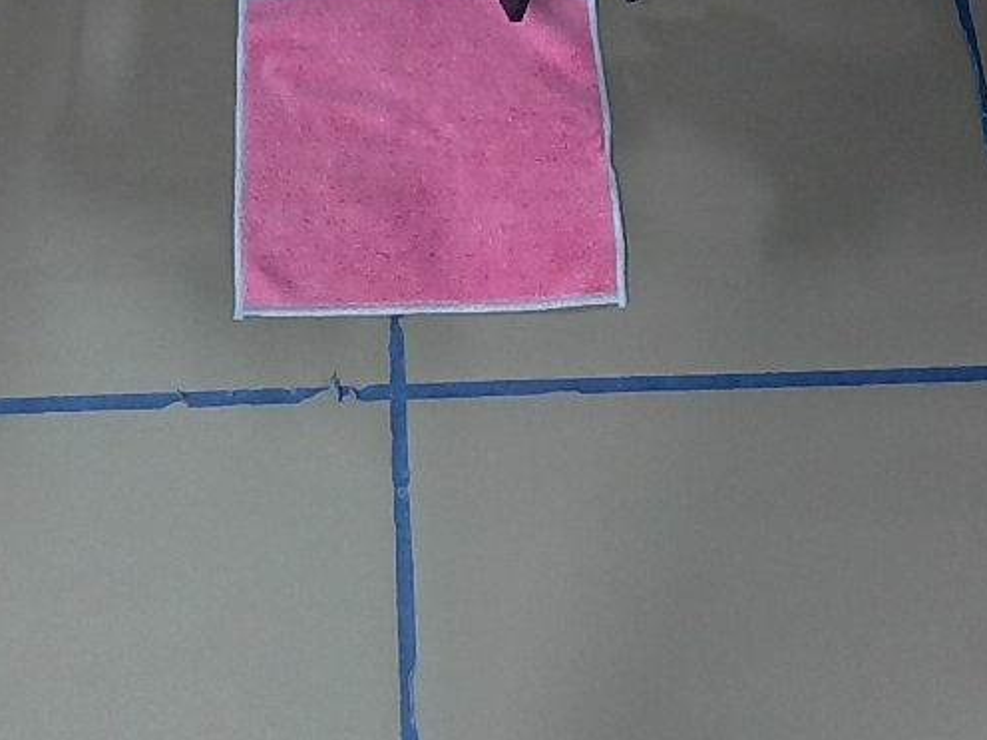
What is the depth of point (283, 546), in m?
0.79
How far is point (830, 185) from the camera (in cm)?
90.8
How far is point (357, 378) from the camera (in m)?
0.84
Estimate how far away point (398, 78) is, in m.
0.92
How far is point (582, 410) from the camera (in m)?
0.83
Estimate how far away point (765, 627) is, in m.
0.79
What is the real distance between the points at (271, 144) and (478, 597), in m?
0.32
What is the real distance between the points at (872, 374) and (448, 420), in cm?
26.4
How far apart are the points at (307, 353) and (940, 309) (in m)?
0.40
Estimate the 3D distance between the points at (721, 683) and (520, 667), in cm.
11.3
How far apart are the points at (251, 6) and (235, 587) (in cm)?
39.0
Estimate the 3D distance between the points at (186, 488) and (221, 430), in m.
0.04
